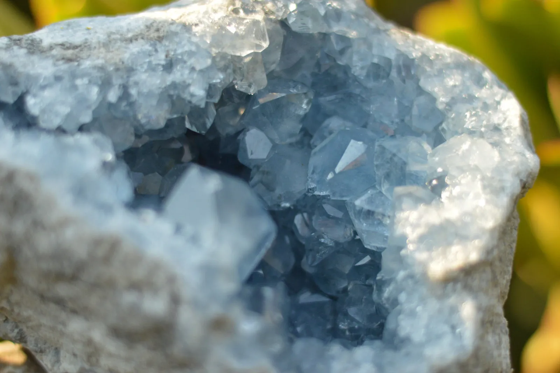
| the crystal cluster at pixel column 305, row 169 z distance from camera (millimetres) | 159 |
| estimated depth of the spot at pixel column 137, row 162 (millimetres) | 150 |
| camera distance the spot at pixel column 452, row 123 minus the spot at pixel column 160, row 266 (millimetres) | 43 |
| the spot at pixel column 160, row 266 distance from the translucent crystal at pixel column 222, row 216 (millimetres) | 13 |
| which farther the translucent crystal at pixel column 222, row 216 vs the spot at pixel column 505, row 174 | spot at pixel column 505, row 174 |
